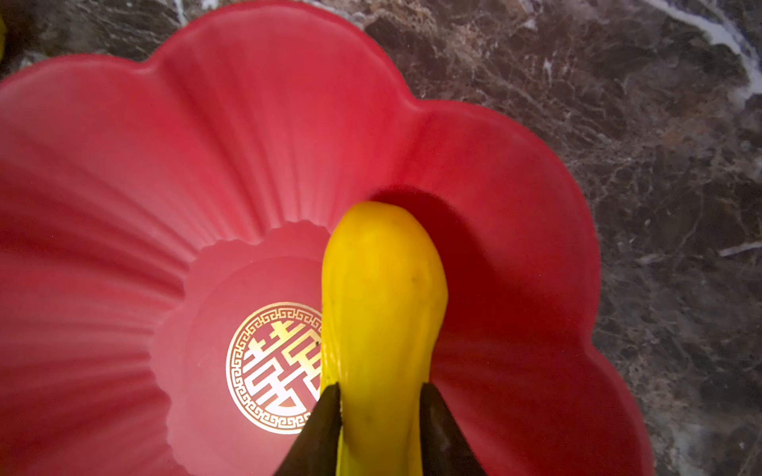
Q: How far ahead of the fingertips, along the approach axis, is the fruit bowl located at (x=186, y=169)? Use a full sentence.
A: To be level with the fruit bowl located at (x=186, y=169), the gripper must still advance 50 millimetres.
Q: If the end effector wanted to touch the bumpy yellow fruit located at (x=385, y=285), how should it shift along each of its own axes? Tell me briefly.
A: Move 3 millimetres right, 38 millimetres up and 9 millimetres forward.
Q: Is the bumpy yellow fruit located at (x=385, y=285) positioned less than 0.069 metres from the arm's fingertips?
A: yep
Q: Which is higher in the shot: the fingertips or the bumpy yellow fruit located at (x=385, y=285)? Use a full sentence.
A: The bumpy yellow fruit located at (x=385, y=285) is higher in the shot.
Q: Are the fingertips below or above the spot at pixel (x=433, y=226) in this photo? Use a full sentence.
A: In the photo, the fingertips are below the spot at pixel (x=433, y=226).
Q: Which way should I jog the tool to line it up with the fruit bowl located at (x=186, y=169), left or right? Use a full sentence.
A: To center on the fruit bowl located at (x=186, y=169), the arm must translate left.
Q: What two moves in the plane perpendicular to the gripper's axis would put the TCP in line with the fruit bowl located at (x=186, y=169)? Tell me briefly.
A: The gripper should go 77 millimetres left and 63 millimetres up.
